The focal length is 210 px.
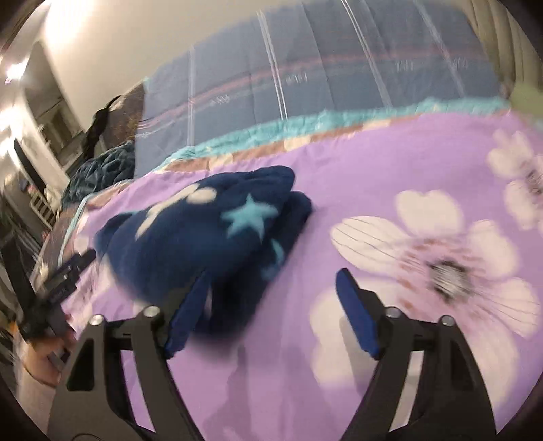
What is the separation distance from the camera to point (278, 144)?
479mm

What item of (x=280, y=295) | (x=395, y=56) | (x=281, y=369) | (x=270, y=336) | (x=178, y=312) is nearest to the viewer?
(x=178, y=312)

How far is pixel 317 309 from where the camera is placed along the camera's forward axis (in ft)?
0.453

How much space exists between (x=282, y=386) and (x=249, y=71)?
2.374 feet

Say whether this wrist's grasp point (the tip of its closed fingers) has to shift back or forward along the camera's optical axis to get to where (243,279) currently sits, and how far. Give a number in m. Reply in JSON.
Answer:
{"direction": "forward", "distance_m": 0.036}

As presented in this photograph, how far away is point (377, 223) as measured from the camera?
18.0 centimetres

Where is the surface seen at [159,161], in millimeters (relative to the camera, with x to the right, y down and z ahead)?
(-386, -186, 628)

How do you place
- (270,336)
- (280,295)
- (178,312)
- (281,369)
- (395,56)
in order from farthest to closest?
(395,56) > (280,295) > (270,336) > (281,369) > (178,312)

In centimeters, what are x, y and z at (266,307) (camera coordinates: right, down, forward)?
(-0.4, 7.2, 15.4)

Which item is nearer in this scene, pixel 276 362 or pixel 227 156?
pixel 276 362

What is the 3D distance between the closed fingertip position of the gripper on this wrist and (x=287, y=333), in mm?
49

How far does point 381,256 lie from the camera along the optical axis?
0.498ft

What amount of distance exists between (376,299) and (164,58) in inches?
44.59

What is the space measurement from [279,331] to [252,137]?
0.498 meters

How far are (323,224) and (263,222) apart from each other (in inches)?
2.50

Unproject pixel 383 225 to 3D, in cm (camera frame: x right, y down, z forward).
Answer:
(10.5, 0.9, 17.6)

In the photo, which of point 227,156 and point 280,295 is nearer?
point 280,295

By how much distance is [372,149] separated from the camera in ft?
0.946

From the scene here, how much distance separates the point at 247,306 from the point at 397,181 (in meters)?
0.218

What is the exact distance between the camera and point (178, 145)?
616 millimetres

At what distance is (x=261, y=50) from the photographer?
0.522 meters

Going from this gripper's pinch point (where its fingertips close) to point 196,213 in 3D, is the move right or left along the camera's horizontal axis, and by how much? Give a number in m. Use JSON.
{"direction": "left", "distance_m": 0.063}

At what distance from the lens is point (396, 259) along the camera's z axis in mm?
145

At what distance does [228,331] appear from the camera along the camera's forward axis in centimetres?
14.6

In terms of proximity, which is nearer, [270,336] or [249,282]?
[270,336]

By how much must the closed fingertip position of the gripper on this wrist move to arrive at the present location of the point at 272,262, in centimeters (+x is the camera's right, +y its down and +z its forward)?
(0.0, 0.4, 5.0)

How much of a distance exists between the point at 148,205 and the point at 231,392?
0.460m
